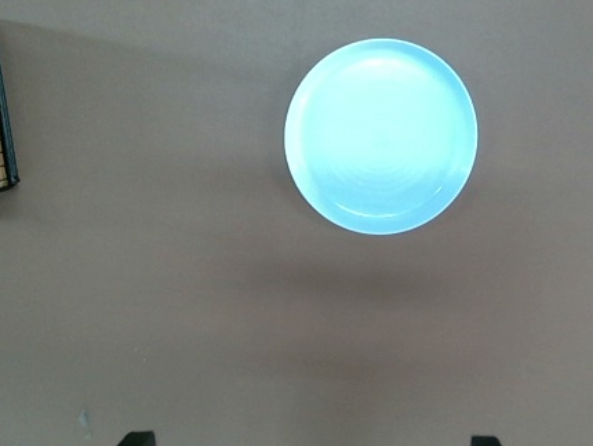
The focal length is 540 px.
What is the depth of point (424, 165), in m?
0.536
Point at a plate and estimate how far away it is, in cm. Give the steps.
Pixel: (379, 137)
Edge pixels: (381, 39), (381, 234)
Apparent size = 234 - 39 = 195 px
True size ~ 18.6 cm
Distance = focal length * true size / apparent size = 540 * 18.6 / 195 = 51.5 cm
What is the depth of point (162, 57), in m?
0.500
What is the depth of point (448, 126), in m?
0.524
